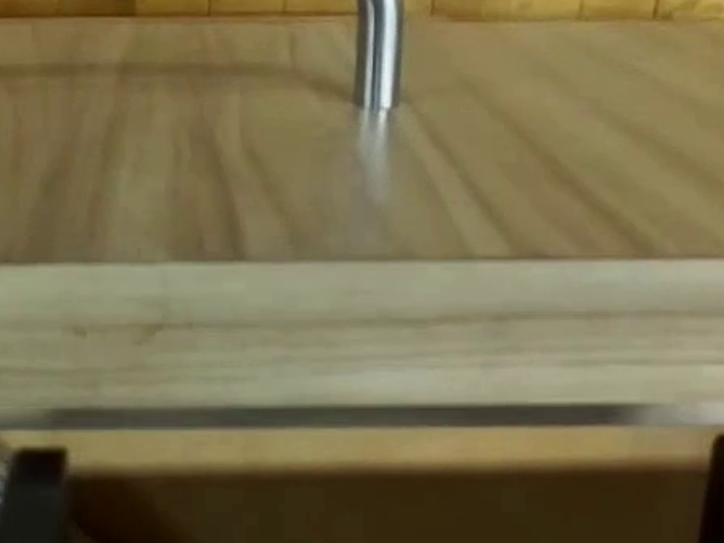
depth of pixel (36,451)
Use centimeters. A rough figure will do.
15 centimeters
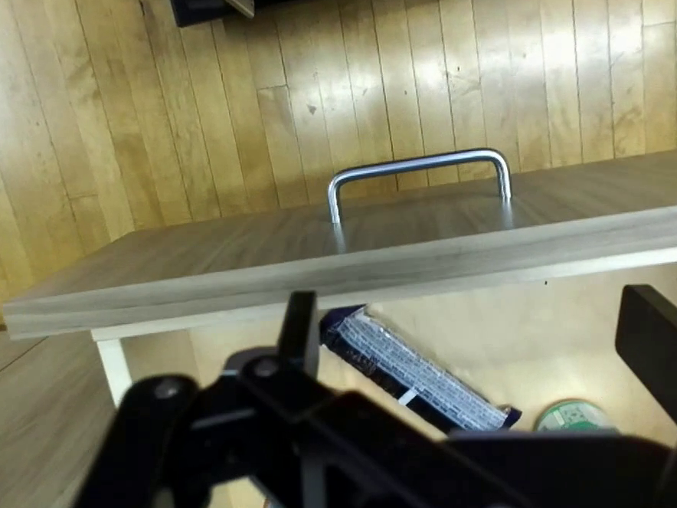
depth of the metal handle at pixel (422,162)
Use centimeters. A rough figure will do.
32 centimeters
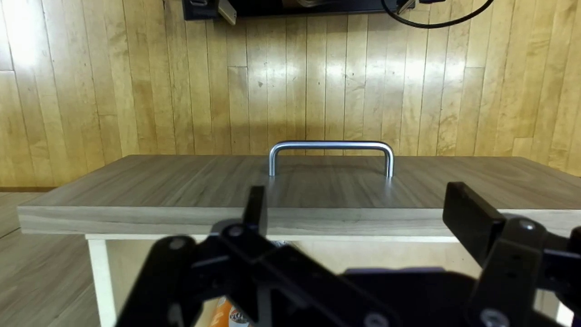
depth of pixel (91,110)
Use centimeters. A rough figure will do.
102 centimeters
